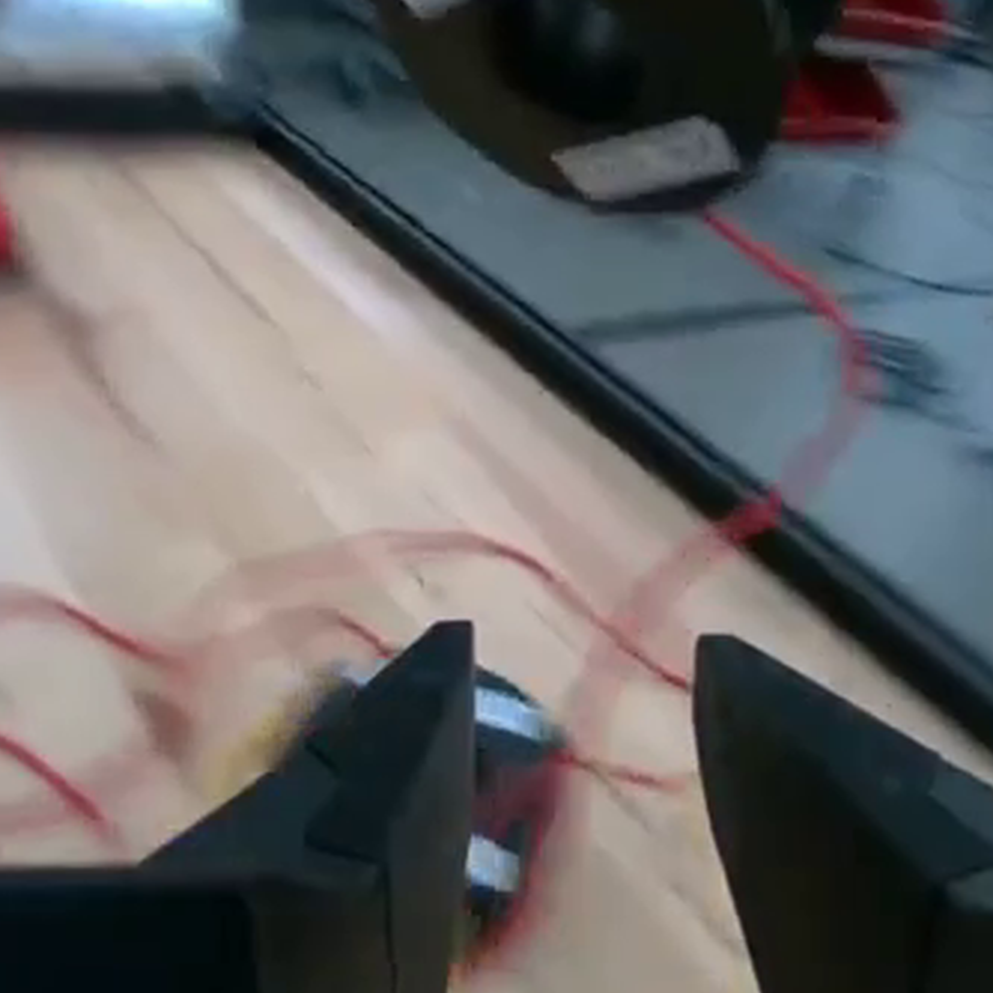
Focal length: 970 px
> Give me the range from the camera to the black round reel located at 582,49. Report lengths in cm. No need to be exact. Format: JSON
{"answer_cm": 13}
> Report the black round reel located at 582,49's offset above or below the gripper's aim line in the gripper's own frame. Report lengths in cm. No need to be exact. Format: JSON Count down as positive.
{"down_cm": -7}
